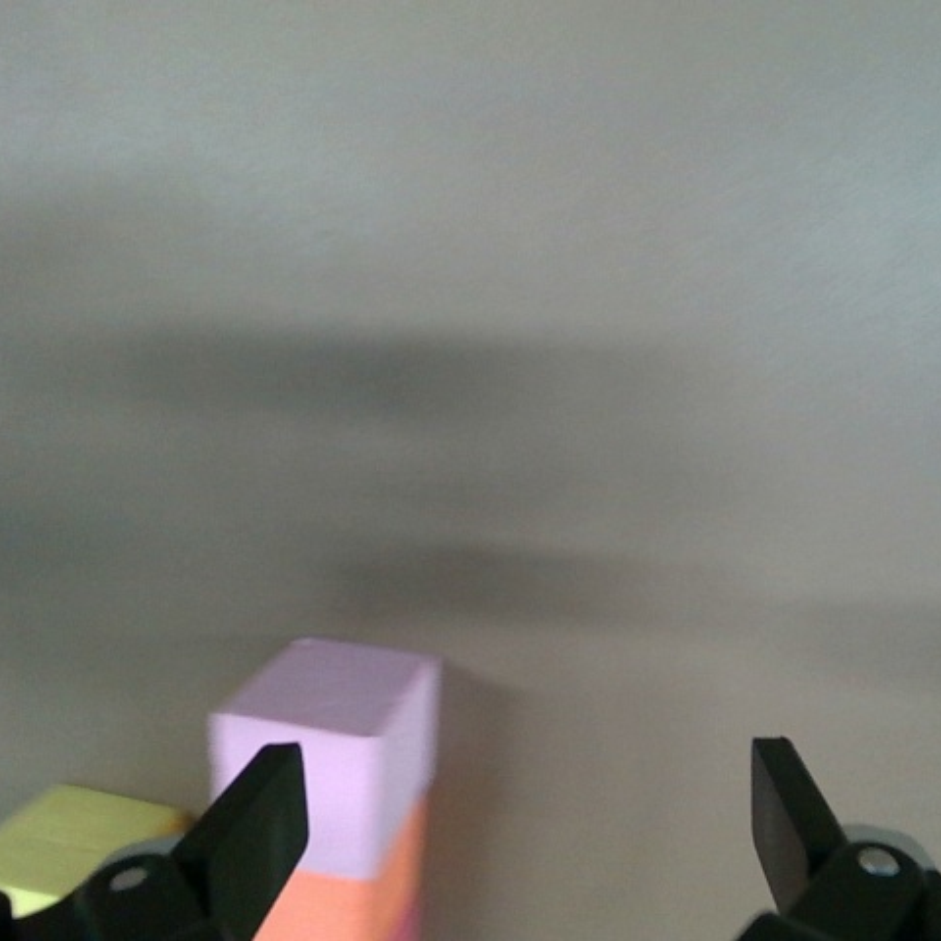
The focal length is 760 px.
Moving straight along its axis, the tool tip reaches the level of the yellow block at x=55, y=841 after 15.5 cm.
The planar move that aligns the end effector with the orange block at x=322, y=906 is 8.5 cm to the left and 11.5 cm down.
Right now, the pink block at x=355, y=704 is 14.5 cm from the gripper tips.
I need to move sideways to line up with the yellow block at x=55, y=841, and the move is 21.8 cm to the left.
The range from the camera to the orange block at x=322, y=906 is 28.1 cm.
